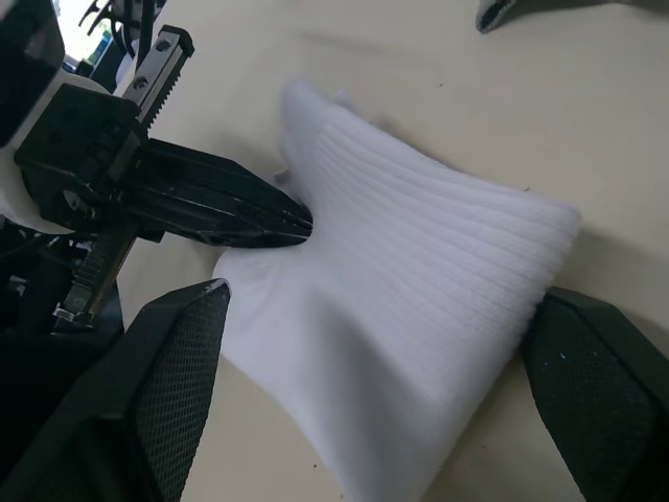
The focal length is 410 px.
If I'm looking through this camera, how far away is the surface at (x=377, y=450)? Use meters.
About 0.096 m.
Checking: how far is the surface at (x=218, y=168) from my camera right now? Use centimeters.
About 14.8 cm.
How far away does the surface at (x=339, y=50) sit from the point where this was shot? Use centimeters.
About 20.6 cm.
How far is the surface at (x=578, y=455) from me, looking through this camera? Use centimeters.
About 7.2 cm.
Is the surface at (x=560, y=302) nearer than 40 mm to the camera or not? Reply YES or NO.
NO.
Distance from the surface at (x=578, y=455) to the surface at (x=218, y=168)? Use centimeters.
About 13.2 cm.
